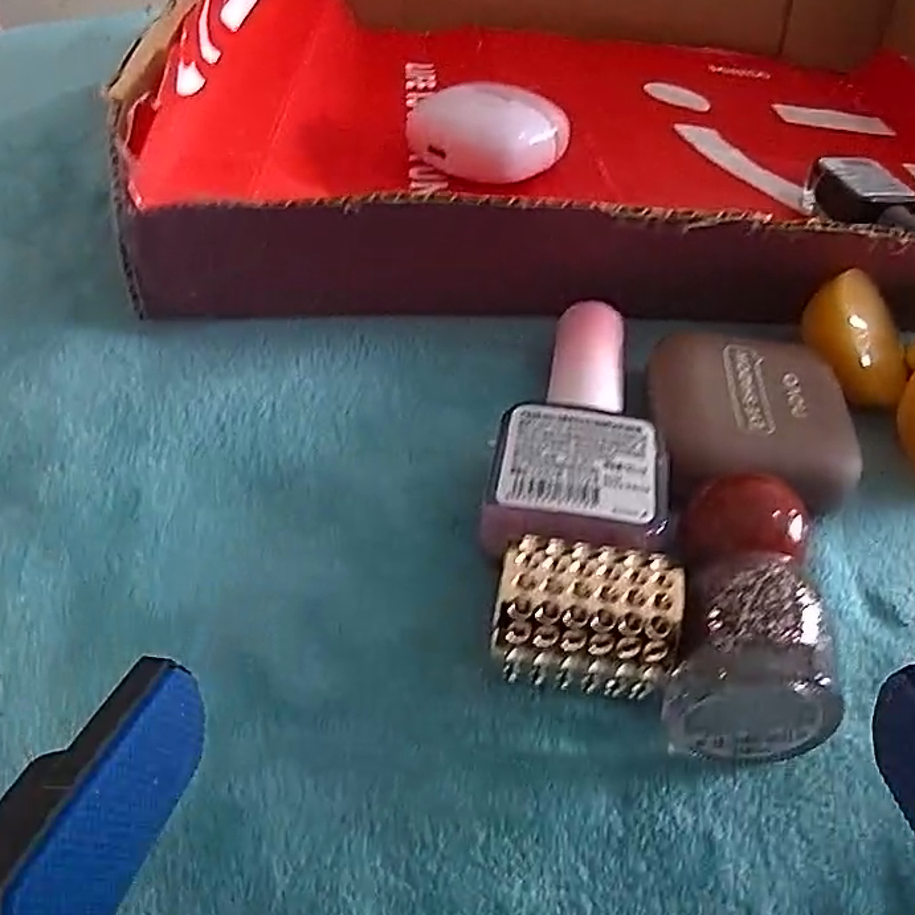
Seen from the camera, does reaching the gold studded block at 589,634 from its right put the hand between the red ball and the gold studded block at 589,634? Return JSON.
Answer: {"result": "yes"}
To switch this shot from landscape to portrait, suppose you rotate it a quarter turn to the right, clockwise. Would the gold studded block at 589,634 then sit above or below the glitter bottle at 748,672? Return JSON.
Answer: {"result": "above"}
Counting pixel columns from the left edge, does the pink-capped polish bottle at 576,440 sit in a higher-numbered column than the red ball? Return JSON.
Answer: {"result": "no"}
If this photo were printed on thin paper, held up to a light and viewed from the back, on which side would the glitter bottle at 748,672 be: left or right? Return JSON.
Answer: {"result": "left"}
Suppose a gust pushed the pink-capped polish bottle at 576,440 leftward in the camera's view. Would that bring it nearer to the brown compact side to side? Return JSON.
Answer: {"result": "no"}
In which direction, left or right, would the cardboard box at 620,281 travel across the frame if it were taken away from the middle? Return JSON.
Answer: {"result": "right"}
